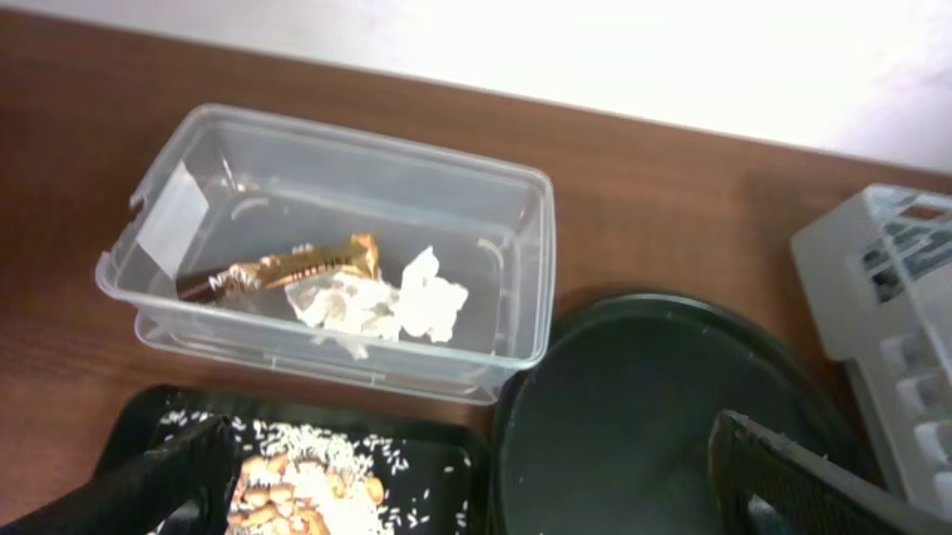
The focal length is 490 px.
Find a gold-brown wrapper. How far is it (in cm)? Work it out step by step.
Pixel: (269, 274)
Edges: (177, 282), (378, 255)
Apparent size = sqrt((378 - 177)**2 + (282 - 255)**2) = 203 px
Actual size ~ 16.3 cm
Depth = focal length * actual size / apparent size = 490 * 16.3 / 203 = 39.3 cm
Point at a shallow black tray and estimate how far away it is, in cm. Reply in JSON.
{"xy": [438, 446], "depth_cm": 40.0}
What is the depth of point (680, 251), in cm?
55.0
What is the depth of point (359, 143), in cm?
43.0
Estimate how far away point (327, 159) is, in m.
0.450
